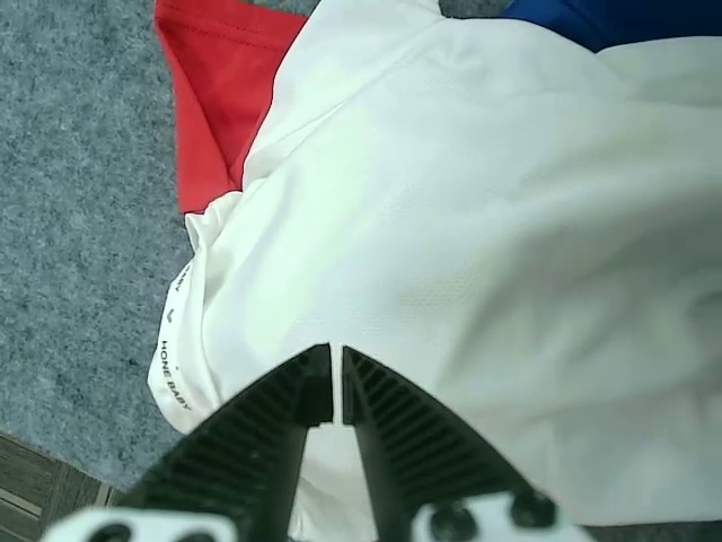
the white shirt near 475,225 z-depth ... 14.8cm.
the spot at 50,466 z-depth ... 116.1cm.
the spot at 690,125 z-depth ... 14.2cm.
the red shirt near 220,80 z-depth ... 23.0cm.
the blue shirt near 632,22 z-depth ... 18.5cm.
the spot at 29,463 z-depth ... 117.0cm.
